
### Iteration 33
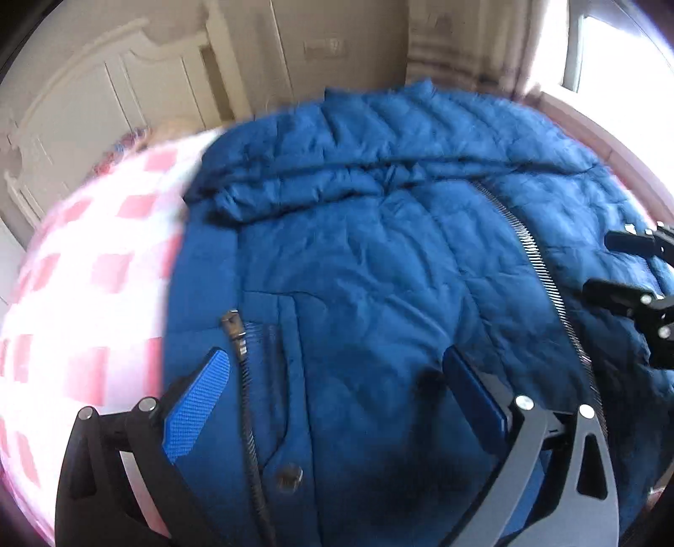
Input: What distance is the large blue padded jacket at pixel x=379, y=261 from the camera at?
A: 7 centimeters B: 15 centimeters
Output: B
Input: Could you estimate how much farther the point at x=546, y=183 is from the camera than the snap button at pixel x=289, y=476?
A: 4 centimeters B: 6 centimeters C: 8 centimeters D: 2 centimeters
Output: C
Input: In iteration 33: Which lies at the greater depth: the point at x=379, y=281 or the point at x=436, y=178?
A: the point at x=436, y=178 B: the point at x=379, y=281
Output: A

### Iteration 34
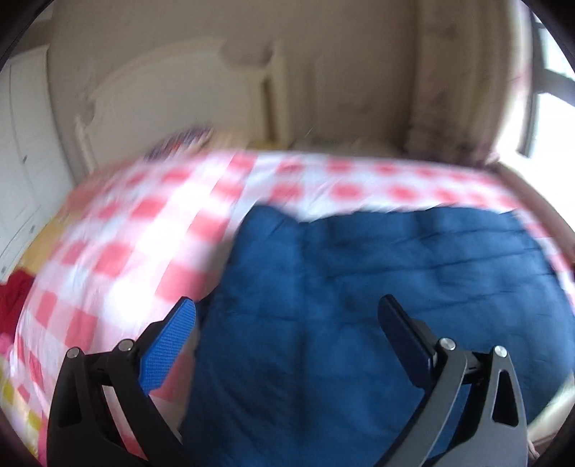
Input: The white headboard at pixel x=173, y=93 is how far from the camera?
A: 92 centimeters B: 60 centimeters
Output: A
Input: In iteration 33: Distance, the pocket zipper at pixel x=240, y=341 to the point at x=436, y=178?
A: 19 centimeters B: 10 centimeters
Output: A
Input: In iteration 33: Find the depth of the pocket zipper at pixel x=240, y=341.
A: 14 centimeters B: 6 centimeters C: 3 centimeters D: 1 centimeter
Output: A
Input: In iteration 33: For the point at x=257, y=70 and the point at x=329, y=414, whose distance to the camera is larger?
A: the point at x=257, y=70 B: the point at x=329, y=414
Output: A
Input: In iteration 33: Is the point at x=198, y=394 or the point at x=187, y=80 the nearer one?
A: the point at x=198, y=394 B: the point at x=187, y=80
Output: A
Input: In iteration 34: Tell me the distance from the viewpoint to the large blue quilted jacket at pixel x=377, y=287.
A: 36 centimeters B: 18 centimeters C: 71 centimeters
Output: B
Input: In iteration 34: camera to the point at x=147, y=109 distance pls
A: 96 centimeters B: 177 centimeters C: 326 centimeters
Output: A
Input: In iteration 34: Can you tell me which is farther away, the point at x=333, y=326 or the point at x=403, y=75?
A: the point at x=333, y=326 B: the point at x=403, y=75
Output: B
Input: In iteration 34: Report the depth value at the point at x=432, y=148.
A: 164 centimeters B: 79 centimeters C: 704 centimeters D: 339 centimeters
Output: B
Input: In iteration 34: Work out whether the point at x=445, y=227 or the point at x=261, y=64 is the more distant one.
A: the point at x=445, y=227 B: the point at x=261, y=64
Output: B
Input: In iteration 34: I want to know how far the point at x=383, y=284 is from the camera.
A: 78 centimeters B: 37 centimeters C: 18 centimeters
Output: C
